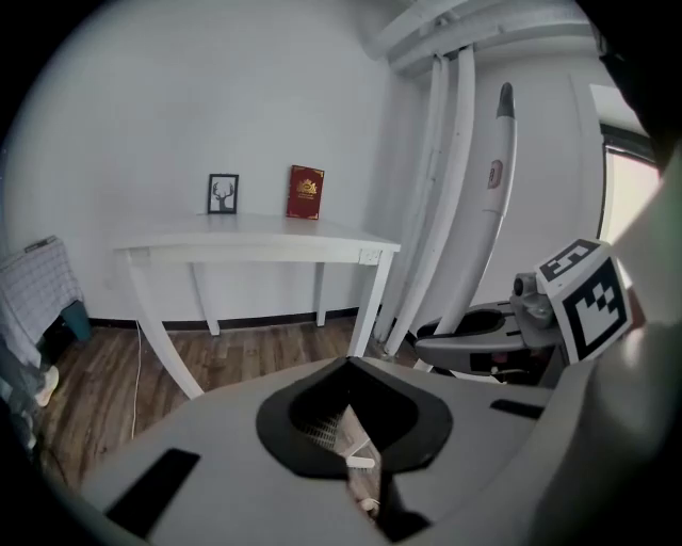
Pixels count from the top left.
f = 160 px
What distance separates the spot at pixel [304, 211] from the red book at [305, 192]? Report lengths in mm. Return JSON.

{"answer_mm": 100}

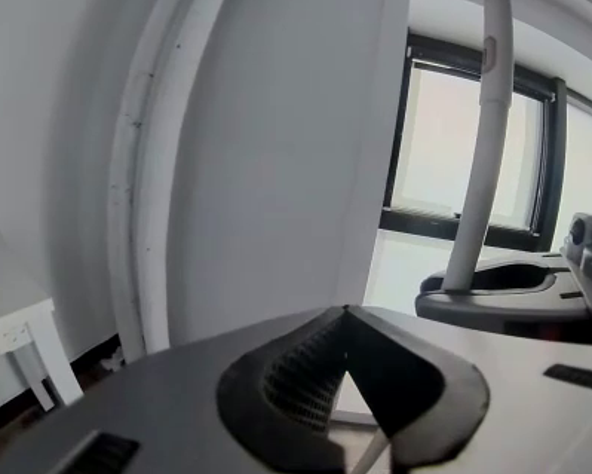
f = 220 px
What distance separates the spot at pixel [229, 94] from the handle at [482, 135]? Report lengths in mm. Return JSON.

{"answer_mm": 818}

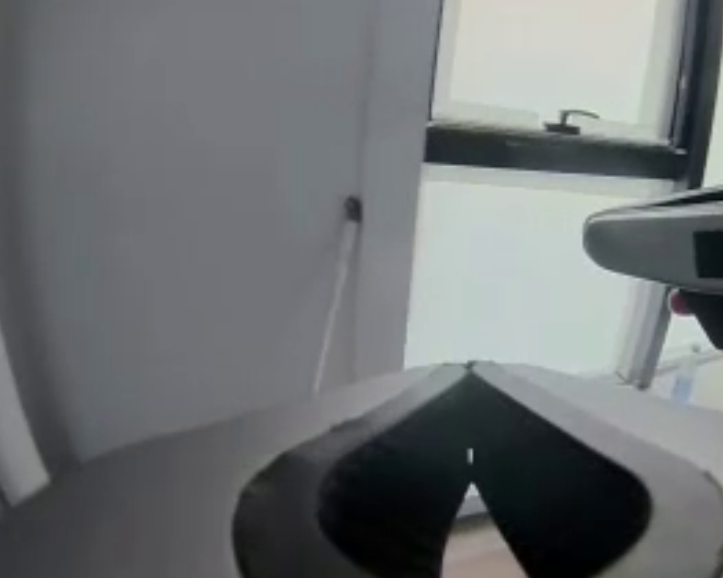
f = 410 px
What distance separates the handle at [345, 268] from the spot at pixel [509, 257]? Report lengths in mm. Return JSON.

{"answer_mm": 553}

